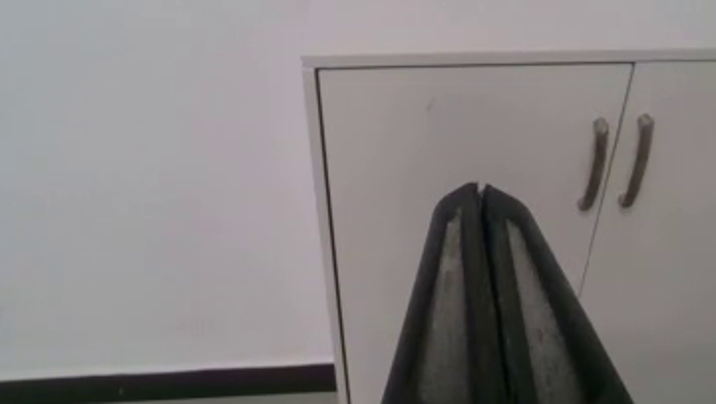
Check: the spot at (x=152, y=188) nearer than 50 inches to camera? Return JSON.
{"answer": true}
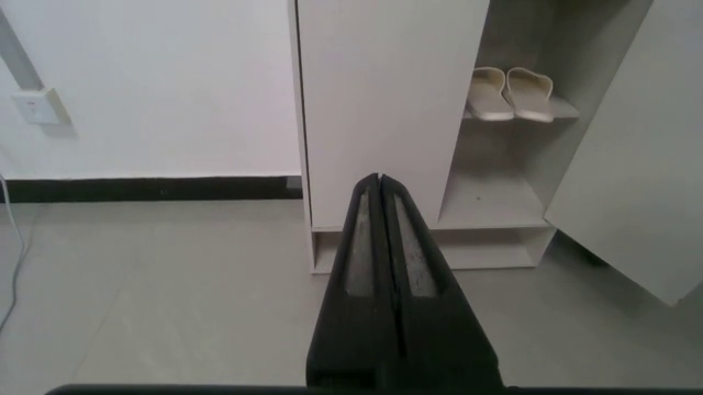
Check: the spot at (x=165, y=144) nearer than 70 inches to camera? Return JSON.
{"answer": true}
